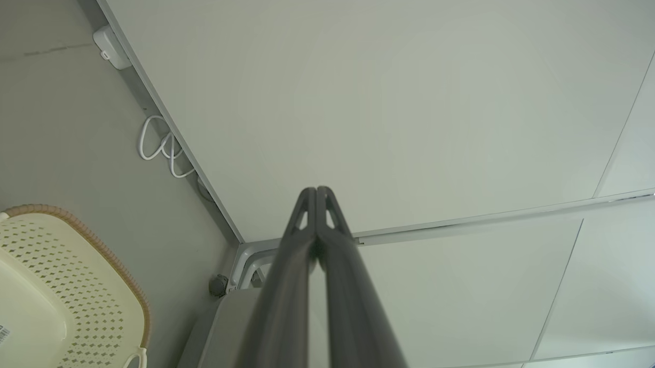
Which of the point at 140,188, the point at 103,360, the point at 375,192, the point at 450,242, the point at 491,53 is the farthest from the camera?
the point at 450,242

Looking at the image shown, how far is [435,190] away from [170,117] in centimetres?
78.3

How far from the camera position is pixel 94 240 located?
1.161 ft

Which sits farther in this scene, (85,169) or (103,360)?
(85,169)

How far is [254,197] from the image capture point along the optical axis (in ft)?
2.73

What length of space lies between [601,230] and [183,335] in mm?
1330

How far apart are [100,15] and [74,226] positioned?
0.56 metres

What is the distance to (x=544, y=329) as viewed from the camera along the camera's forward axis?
4.039 feet

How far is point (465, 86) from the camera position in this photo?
61.4 centimetres

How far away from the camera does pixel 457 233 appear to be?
89.5cm

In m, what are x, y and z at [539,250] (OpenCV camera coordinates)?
(0.757, 0.239, 0.920)

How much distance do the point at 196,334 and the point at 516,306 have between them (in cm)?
124.0

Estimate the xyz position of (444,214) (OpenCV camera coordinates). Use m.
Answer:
(0.387, 0.101, 0.863)

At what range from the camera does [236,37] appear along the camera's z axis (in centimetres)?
55.6

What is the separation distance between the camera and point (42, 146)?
43.3 cm

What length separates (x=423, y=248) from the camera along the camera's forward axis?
3.107ft

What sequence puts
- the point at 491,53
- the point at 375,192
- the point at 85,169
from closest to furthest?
the point at 85,169, the point at 491,53, the point at 375,192

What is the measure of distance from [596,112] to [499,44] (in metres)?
0.34

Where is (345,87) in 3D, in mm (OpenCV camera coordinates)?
(43, -233, 622)

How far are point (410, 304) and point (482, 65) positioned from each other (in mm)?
971

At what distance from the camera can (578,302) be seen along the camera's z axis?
1086 mm

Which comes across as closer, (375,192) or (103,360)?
(103,360)
